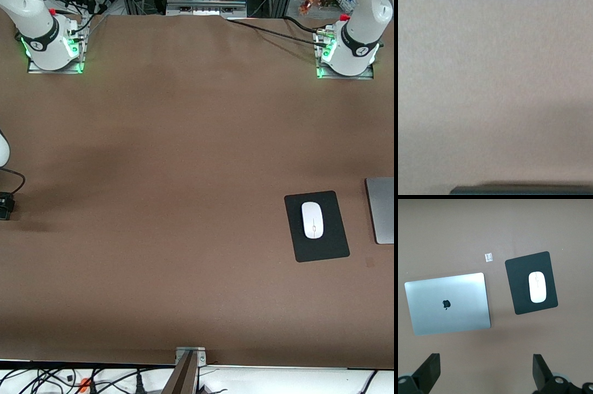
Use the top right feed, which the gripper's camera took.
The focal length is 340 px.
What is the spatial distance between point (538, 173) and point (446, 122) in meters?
0.048

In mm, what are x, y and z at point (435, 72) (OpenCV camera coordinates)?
(-25, -10, 160)

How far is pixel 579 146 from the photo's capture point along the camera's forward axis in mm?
151

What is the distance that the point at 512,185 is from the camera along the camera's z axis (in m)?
0.157

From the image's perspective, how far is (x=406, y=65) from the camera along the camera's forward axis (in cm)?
16.2

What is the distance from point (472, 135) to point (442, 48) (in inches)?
1.57

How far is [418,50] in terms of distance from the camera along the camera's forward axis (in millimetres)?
161

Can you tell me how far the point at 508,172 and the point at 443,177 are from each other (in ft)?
0.099

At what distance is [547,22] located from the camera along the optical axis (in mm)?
151

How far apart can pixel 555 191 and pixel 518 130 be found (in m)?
0.035

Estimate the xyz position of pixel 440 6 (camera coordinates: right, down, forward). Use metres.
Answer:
(-0.022, -0.038, 0.159)

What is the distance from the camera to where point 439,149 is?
16.2 centimetres

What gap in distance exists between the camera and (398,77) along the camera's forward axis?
0.163 metres

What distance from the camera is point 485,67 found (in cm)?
15.7

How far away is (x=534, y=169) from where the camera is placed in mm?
155

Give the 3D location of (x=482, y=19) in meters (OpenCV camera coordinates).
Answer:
(-0.005, -0.033, 0.156)

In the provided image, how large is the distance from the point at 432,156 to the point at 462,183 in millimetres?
18
